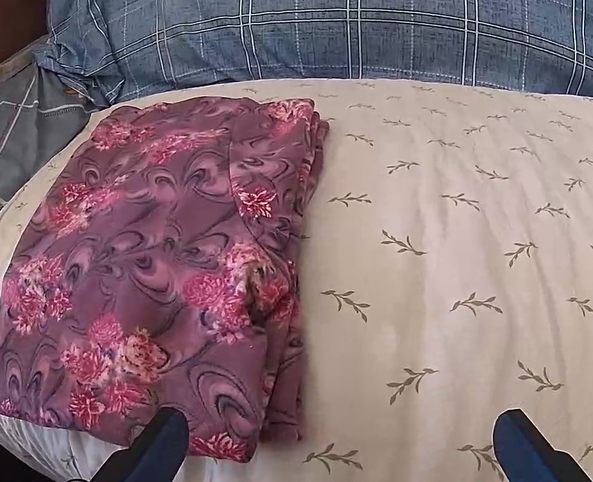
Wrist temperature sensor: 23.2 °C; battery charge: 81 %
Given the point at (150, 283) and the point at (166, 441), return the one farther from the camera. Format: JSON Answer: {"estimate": "point at (150, 283)"}
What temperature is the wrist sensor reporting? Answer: 23.2 °C
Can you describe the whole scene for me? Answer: A folded purple cloth with pink flowers and dark swirls lies on the left side of a cream surface printed with small leafy sprigs. Blue plaid fabric runs along the back, and some grey fabric shows at the left edge. Two dark gripper tips poke in at the bottom of the view.
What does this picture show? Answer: It shows a folded, flower-patterned piece of fabric resting on a pale cloth-covered surface, seen from a gripper's camera.
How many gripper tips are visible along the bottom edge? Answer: Two gripper tips are visible.
